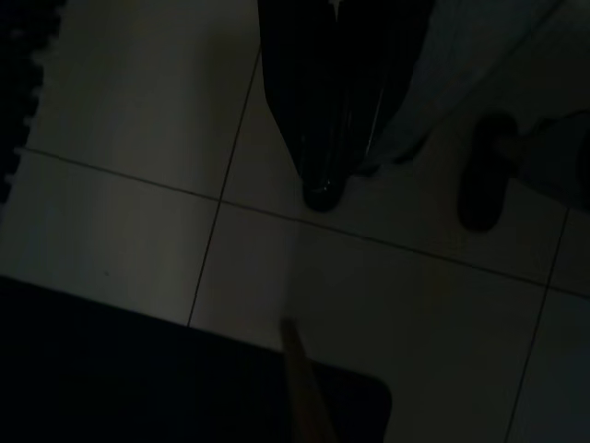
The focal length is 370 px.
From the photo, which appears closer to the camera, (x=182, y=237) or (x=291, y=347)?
(x=291, y=347)

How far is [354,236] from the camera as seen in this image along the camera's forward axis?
67.2cm

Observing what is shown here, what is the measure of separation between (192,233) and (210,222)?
4.2 centimetres

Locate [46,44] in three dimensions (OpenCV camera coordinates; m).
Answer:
(-0.515, -0.368, 0.718)

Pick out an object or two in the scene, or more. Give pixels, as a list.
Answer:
- dark mat (138, 378)

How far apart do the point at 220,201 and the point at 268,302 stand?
21.2 cm

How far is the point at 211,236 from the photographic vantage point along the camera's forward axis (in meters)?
0.691

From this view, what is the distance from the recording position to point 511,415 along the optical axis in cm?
66.3

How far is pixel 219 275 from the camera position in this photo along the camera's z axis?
69.1cm

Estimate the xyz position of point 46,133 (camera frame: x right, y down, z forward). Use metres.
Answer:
(-0.515, -0.189, 0.719)

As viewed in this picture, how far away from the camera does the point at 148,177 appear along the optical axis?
0.700 m

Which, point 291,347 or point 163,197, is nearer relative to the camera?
point 291,347

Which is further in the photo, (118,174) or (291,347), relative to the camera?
(118,174)

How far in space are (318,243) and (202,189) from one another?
0.245 m

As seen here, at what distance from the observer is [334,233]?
2.214ft

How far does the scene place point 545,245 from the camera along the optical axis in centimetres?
65.3

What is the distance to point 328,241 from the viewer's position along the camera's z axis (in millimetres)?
676

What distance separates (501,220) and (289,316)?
1.399 feet
